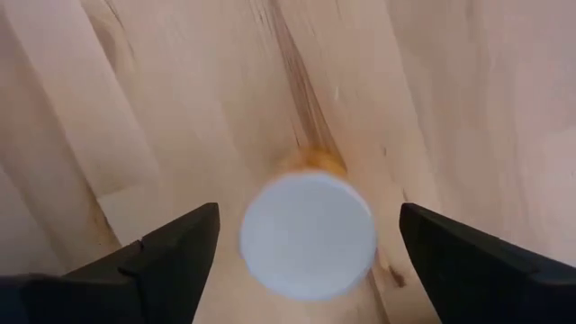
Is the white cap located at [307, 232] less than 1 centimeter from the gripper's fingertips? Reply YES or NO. NO
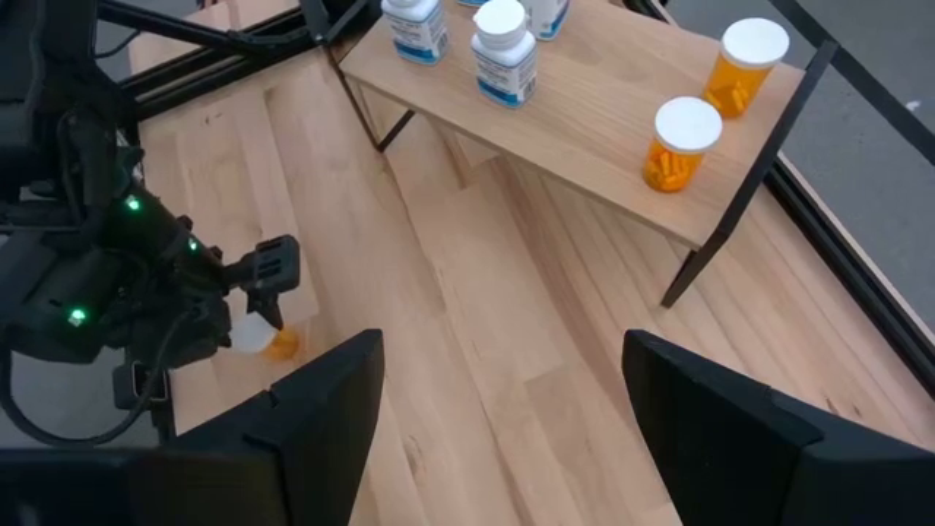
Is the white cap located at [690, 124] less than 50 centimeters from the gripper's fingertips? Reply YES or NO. YES
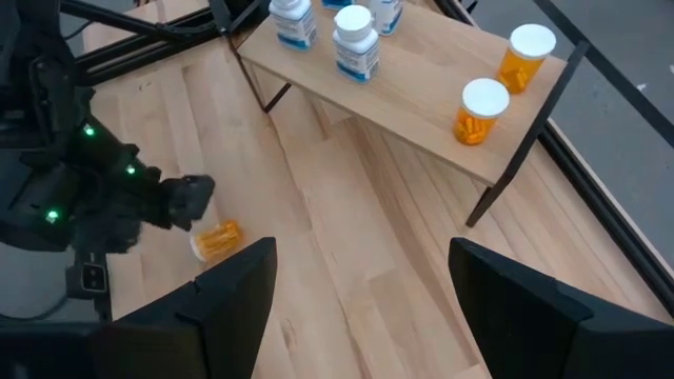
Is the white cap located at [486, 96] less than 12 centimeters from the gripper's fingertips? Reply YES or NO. NO
